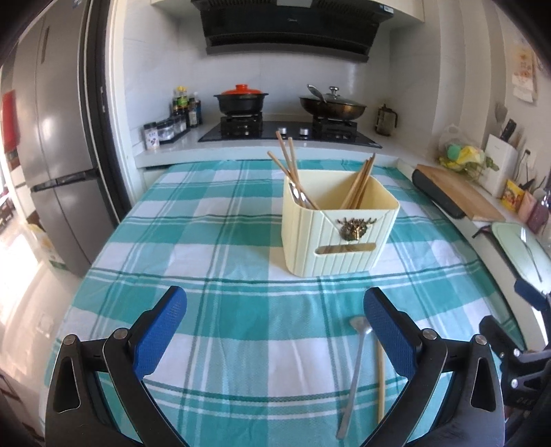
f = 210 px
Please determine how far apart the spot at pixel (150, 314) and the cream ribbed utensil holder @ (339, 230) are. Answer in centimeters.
approx 23.9 cm
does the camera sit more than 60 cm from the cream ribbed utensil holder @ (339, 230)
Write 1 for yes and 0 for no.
0
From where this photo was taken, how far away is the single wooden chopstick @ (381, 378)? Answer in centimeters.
I'd say 18.6 cm.
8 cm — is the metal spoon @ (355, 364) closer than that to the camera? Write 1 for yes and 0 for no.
0
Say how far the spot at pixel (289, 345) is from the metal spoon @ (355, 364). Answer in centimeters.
~8.8 cm
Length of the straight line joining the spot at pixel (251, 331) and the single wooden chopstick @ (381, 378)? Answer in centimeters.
Estimated: 17.8 cm.
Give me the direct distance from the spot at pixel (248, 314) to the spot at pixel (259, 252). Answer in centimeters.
That's roughly 12.2 cm.
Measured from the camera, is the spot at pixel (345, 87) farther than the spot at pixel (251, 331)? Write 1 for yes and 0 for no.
1
